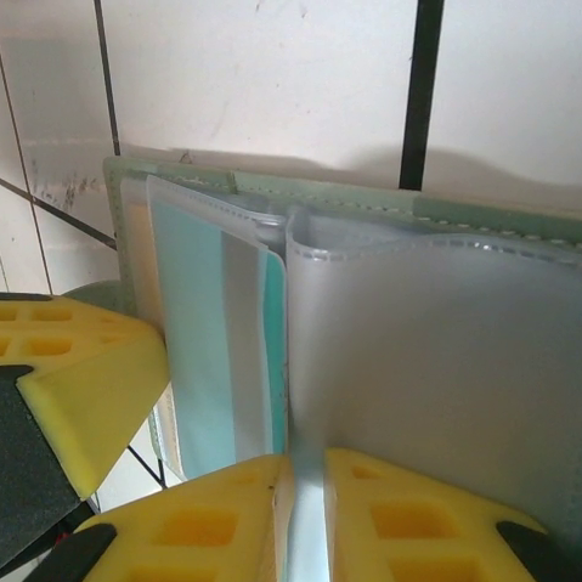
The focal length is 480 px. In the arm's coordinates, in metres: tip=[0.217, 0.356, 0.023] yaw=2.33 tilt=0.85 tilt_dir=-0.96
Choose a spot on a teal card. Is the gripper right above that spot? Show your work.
Teal card: at (197, 316)
Spot straight below the gripper: (311, 469)
Gap right in the picture ≈ -0.037 m
Gap up in the picture ≈ 0.022 m
Picture right, in the arm's axes = (cos(yaw), sin(yaw)) = (cos(2.33), sin(2.33)) = (-0.688, 0.725)
Picture up, in the arm's axes = (-sin(yaw), cos(yaw)) = (-0.725, -0.688)
Move = gap right · picture right + gap up · picture up = -0.037 · (-0.688, 0.725) + 0.022 · (-0.725, -0.688) = (0.010, -0.042) m
Goal = tip + move = (0.217, 0.356) + (0.010, -0.042) = (0.227, 0.314) m
Length of the move = √(0.010² + (-0.042)²) = 0.043 m
Lined up (within 0.02 m)? 0.043 ≥ 0.02, so no
